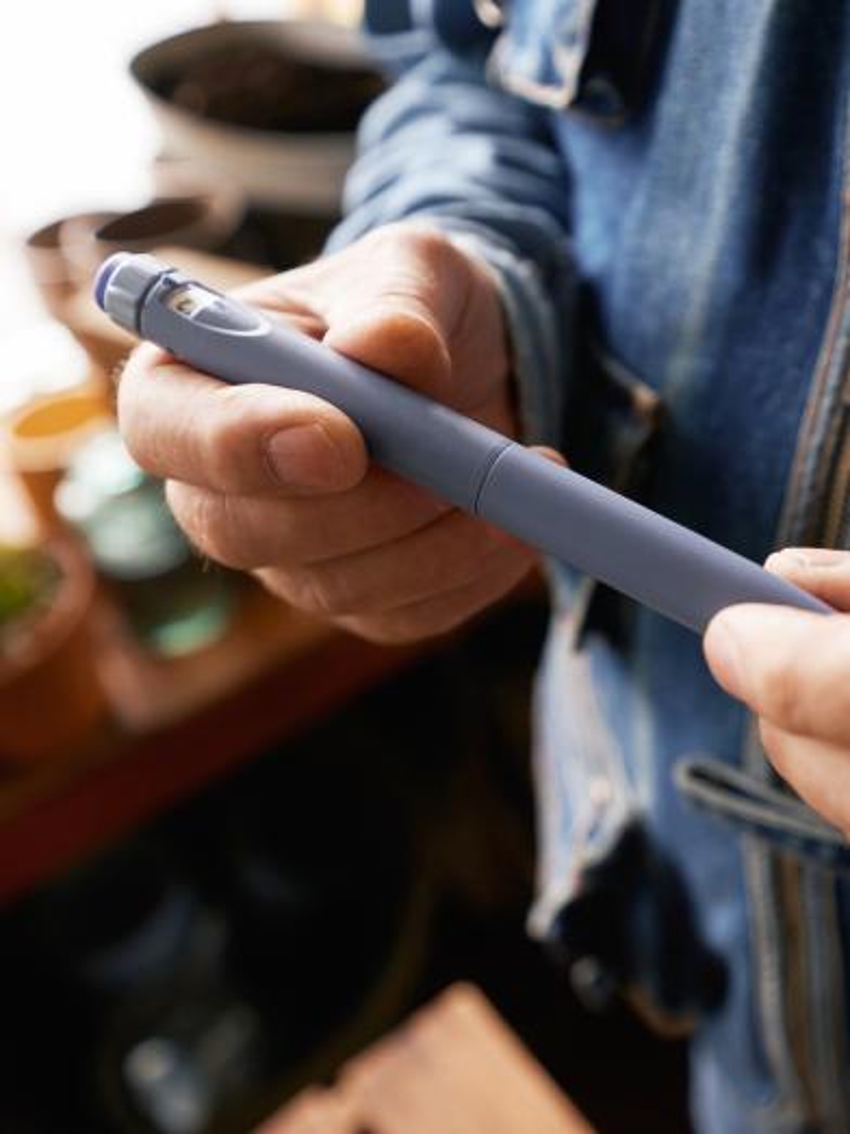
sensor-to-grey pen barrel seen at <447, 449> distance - 317mm
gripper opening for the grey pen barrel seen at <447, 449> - 15mm
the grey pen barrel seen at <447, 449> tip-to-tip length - 155mm
